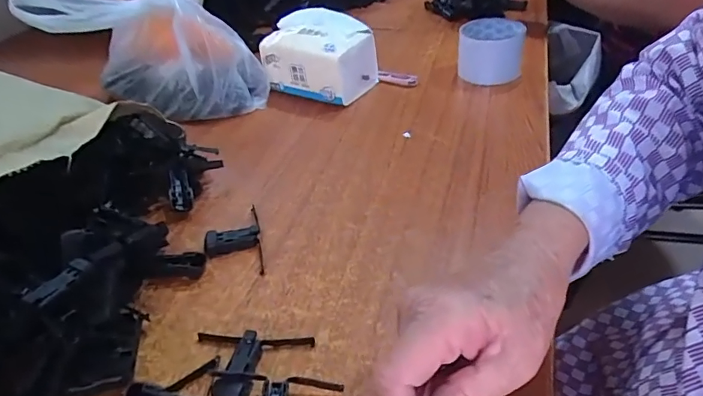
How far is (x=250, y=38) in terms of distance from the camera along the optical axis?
76.0 centimetres

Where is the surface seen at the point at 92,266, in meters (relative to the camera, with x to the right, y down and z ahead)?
(-0.180, 0.047, 0.329)

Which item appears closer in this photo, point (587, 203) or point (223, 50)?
point (587, 203)

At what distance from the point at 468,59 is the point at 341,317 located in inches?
16.24

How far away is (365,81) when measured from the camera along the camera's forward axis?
0.61 m

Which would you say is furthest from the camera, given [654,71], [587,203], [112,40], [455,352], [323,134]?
[112,40]

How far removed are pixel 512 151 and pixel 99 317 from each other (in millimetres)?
400

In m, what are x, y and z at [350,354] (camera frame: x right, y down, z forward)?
(-0.001, 0.108, 0.321)

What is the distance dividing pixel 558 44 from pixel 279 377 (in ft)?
2.87

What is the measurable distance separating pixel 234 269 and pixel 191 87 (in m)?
0.30

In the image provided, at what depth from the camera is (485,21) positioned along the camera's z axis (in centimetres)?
62.2

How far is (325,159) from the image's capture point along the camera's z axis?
50.0 cm

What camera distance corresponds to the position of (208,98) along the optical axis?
58.2 cm

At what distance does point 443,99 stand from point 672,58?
299 mm

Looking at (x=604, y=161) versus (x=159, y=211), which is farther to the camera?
(x=159, y=211)

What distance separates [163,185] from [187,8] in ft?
0.78

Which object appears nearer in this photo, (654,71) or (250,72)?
(654,71)

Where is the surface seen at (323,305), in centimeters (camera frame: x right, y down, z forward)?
(-2.1, 8.2, 35.6)

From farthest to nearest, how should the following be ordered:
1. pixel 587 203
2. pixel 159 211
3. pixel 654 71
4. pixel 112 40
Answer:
pixel 112 40 → pixel 159 211 → pixel 654 71 → pixel 587 203

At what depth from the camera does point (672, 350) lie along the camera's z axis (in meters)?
0.30

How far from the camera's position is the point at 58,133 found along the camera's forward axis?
1.330 feet

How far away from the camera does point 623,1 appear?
0.63m

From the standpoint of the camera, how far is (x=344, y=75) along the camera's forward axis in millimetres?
578
